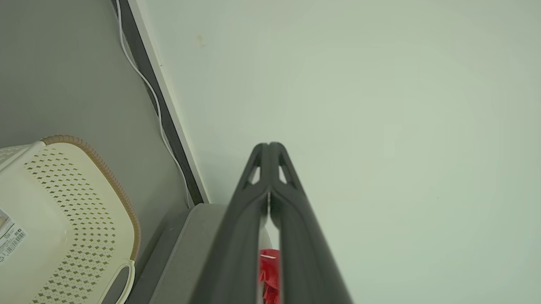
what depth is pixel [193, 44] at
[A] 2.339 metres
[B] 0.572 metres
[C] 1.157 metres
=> B
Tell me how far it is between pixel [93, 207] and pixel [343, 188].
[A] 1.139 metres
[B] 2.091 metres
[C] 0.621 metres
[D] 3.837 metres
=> C
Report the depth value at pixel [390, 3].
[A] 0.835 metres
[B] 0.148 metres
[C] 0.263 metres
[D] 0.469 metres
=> D
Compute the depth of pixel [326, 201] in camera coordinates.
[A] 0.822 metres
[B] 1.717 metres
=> A
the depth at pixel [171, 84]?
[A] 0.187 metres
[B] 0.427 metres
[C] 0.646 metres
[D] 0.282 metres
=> C
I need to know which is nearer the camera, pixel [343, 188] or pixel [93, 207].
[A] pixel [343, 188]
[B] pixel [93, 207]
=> B
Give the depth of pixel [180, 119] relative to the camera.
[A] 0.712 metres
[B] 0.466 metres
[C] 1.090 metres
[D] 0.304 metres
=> A
